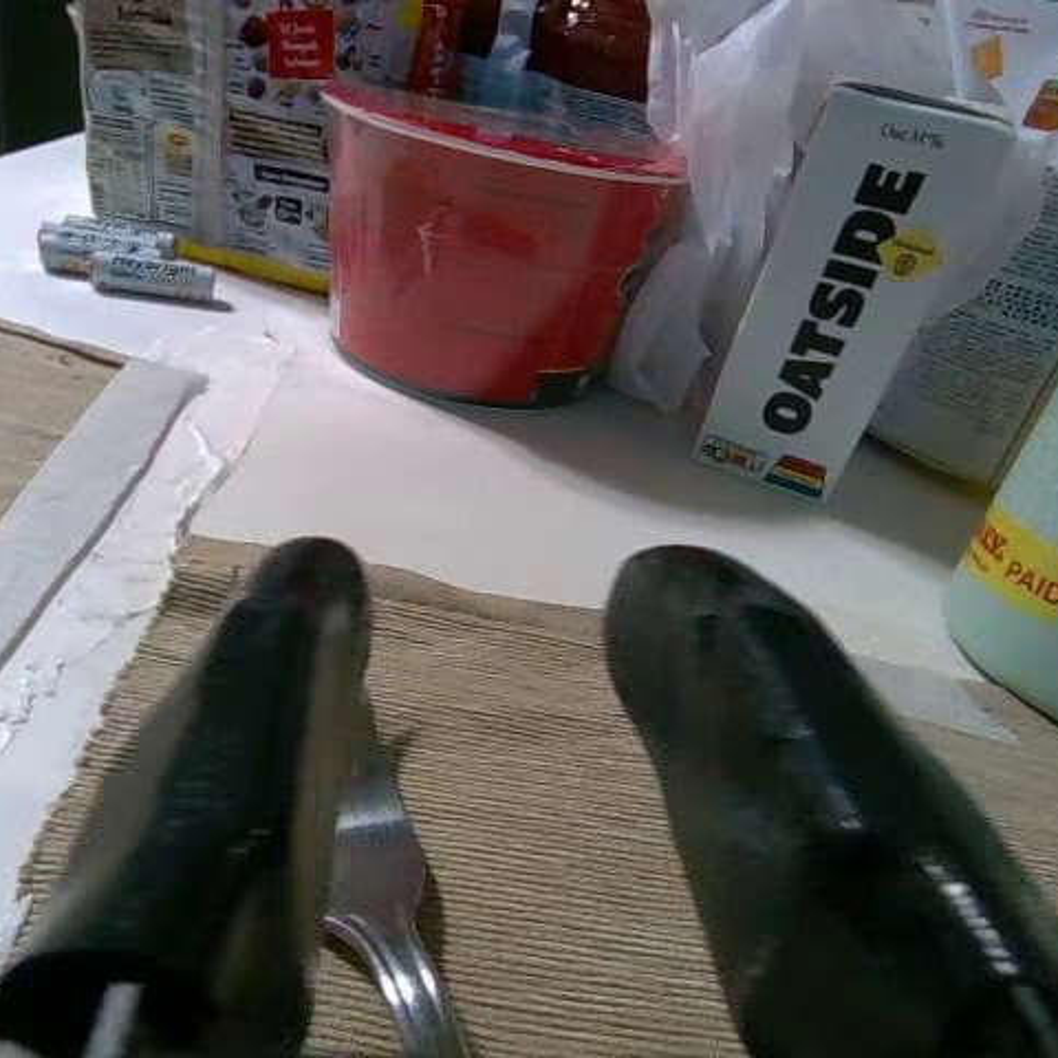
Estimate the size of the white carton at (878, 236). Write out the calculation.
Actual size ≈ 12.0 cm
Edge pixels: (783, 488), (931, 99)
Size in pixels = √((931 − 783)² + (488 − 99)²) = 416 px
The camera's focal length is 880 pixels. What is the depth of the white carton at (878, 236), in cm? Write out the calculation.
Depth = focal length × actual size / size in pixels = 880 × 12.0 / 416 = 25.4 cm
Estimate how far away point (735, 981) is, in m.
0.07
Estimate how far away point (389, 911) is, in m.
0.13
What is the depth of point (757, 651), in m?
0.08
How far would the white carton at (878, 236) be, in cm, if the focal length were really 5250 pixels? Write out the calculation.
Depth = focal length × actual size / size in pixels = 5250 × 12.0 / 416 = 151.4 cm
